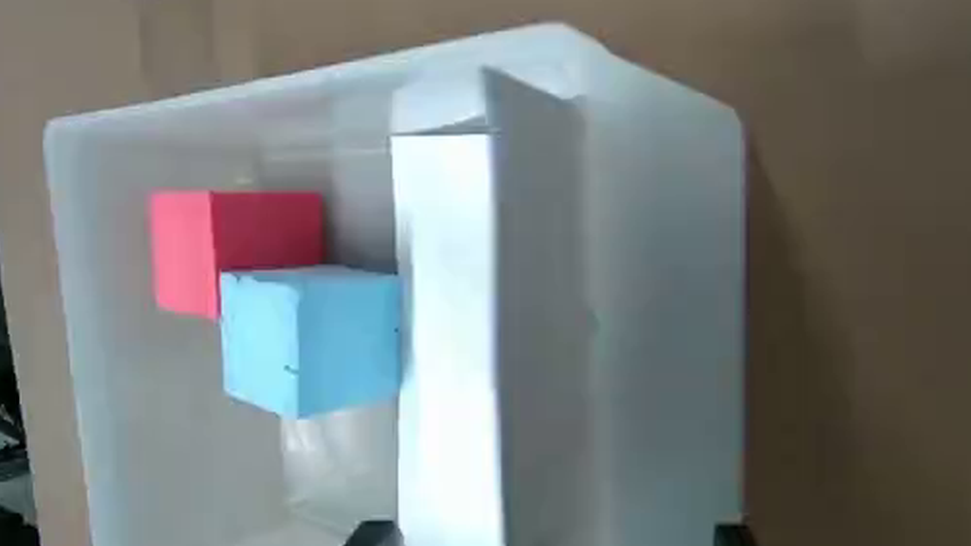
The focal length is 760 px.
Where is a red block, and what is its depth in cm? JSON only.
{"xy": [235, 241], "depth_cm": 36.3}
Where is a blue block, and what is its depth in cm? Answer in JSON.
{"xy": [313, 339], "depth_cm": 33.3}
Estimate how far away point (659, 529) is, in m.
0.224
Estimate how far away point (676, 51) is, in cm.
27.3
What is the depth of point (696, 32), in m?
0.268
